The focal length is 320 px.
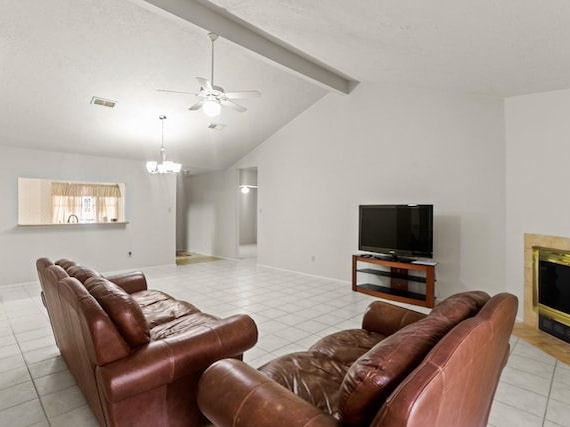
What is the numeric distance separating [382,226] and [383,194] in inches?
23.8

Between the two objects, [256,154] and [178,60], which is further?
[256,154]

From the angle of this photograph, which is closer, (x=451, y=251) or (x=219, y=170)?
(x=451, y=251)

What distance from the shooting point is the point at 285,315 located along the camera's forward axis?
4.03 m

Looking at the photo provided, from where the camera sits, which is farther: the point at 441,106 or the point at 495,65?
the point at 441,106

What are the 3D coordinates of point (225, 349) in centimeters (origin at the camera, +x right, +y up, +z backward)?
(-35, -82, -193)

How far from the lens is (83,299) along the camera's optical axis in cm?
173

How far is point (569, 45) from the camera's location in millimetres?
2331

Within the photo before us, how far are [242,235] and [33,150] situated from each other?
667 centimetres

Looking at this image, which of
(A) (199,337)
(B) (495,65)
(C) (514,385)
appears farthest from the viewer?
(B) (495,65)

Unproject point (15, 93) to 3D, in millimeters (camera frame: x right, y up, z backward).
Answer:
(-3539, 1581, -4319)

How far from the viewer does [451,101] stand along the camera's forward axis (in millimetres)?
4434

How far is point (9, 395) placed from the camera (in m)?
2.37

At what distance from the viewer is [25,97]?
4419mm

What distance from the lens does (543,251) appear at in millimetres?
3445

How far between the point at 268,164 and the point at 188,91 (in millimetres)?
2754

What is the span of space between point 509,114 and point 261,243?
17.4 ft

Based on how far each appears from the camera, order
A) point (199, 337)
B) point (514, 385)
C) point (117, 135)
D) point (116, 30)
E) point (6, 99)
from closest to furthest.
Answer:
1. point (199, 337)
2. point (514, 385)
3. point (116, 30)
4. point (6, 99)
5. point (117, 135)

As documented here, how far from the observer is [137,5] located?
3148 mm

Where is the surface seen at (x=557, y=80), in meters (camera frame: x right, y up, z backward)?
(2.66, 1.30, -3.02)

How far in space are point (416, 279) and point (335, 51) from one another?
132 inches

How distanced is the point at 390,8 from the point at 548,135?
239 cm

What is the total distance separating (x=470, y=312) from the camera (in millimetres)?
1528
